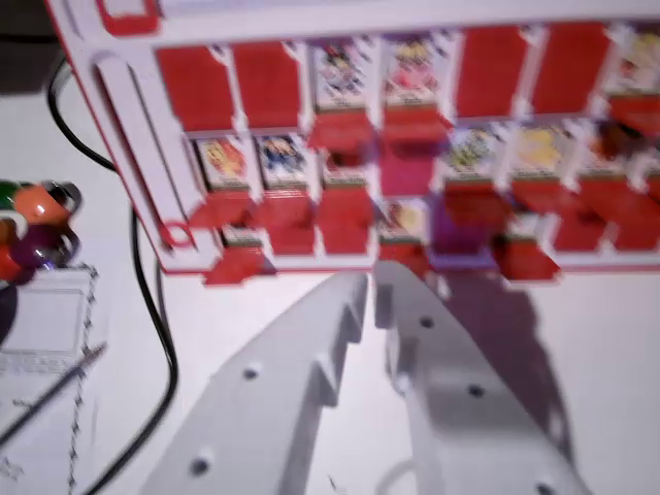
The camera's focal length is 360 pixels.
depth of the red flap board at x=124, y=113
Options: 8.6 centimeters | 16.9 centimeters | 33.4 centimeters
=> 16.9 centimeters
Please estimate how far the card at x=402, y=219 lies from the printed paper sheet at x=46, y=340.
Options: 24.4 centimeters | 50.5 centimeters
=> 24.4 centimeters
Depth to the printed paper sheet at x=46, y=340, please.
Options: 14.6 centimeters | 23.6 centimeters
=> 23.6 centimeters
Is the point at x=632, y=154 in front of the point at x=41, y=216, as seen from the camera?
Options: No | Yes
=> Yes
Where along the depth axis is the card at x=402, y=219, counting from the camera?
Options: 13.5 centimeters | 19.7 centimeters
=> 19.7 centimeters
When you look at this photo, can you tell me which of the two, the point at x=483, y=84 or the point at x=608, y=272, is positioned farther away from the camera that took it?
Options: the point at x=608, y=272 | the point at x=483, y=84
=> the point at x=608, y=272
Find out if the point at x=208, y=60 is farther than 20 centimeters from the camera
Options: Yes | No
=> No
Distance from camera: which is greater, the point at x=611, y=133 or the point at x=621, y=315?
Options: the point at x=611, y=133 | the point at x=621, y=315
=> the point at x=621, y=315
